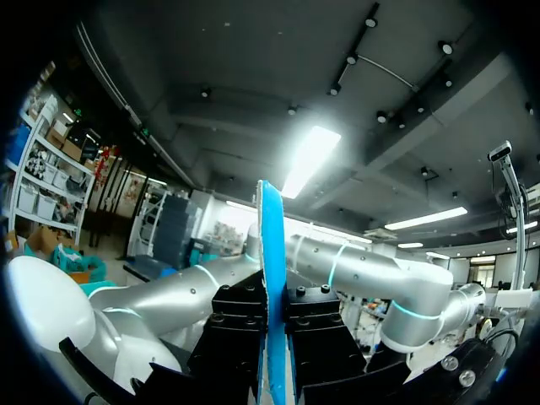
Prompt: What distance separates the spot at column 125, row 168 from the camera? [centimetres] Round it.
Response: 290 cm

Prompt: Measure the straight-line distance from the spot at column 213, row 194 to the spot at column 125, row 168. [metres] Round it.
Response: 2.50 m

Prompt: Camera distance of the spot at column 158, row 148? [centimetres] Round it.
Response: 288 cm

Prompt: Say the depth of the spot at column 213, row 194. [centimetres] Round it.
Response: 464 cm

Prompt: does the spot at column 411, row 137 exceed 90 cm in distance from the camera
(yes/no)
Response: Yes

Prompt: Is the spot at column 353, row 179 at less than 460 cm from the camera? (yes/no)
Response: Yes

